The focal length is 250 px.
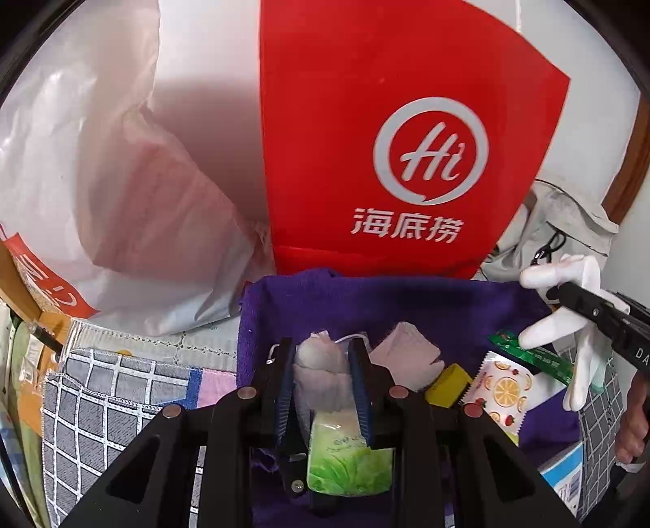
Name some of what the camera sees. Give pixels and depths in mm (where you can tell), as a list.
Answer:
- green tissue pack (349, 461): 132 mm
- red bag (406, 141): 132 mm
- blue box (564, 483)
- white plastic bag (101, 182)
- grey checked cloth (113, 397)
- purple towel (406, 302): 232 mm

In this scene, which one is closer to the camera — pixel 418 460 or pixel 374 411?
pixel 418 460

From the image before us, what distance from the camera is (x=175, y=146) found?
128 mm

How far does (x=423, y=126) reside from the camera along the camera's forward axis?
12.2 centimetres

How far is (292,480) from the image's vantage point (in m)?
0.132

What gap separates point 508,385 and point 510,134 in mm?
200

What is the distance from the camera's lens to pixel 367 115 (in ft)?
0.396

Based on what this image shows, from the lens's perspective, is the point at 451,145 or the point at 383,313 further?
the point at 383,313

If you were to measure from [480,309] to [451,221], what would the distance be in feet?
0.412

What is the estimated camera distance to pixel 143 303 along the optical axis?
0.470 ft

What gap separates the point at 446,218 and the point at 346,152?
10.0 cm

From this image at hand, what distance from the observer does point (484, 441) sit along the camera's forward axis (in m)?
0.051

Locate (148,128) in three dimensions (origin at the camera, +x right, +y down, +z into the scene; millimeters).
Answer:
(-102, -91, 99)

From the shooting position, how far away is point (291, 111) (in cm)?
12.0

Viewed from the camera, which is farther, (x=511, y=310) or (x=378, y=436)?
(x=511, y=310)

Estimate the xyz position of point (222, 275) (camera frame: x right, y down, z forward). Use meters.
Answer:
(-0.082, -0.006, 0.197)

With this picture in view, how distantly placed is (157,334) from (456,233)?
27.2cm

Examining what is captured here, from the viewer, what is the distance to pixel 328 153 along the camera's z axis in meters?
0.143
